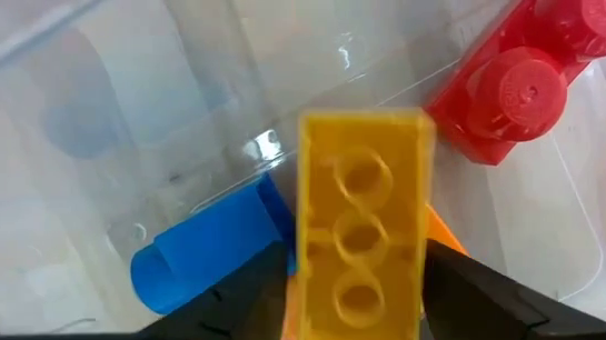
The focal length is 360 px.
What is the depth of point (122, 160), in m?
0.143
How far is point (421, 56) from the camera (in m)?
0.135
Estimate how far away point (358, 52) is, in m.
0.134
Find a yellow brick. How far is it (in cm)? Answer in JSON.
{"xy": [359, 250], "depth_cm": 9.2}
